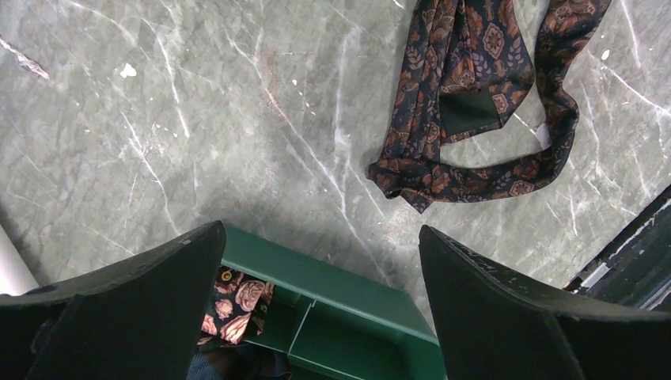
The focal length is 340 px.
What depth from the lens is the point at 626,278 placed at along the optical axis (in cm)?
33.2

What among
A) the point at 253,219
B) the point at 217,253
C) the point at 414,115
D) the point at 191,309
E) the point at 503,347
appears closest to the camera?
the point at 503,347

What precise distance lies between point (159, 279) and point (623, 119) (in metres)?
0.377

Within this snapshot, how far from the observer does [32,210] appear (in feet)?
0.989

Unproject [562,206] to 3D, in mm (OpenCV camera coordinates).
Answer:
(212, 13, 315)

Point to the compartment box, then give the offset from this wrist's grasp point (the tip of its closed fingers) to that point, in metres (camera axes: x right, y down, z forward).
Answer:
(356, 309), offset (0.021, 0.064, 0.089)

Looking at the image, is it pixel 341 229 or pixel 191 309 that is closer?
pixel 191 309

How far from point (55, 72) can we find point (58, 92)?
0.016m

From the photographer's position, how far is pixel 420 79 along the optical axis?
26.9 cm

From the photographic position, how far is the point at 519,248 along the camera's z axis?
1.061 feet

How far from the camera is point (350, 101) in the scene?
28.9cm

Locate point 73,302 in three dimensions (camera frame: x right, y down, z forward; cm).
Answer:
(-5.0, 2.1, 6.5)

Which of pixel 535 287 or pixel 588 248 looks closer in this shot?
pixel 535 287

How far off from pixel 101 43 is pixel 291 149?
174 mm

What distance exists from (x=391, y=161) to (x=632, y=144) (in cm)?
22.4

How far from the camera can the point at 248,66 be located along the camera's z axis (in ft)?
0.921

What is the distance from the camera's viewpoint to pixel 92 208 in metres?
0.303

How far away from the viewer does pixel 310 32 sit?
0.276 metres
